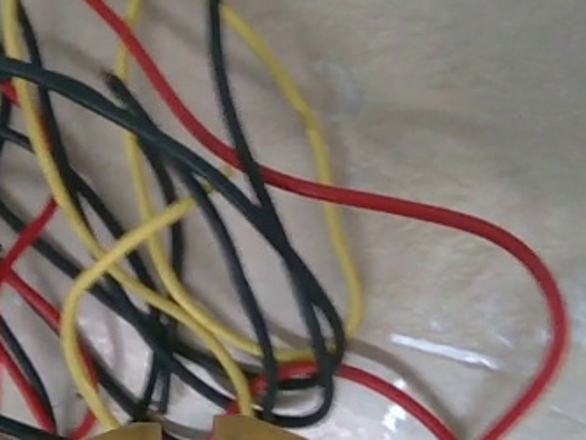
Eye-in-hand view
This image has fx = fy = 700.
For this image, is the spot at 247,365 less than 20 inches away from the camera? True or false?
True

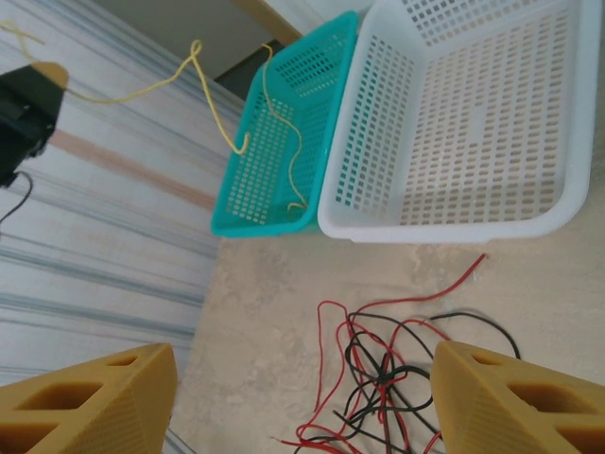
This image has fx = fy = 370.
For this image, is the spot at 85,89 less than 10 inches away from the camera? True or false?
False

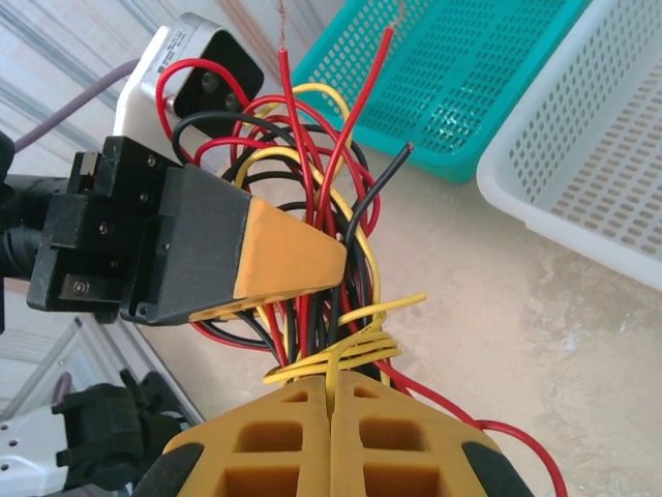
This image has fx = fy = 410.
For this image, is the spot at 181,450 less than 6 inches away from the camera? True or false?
True

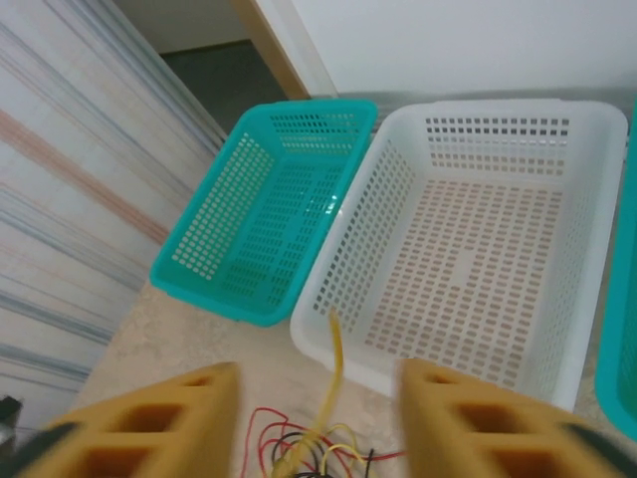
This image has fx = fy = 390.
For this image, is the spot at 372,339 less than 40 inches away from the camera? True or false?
True

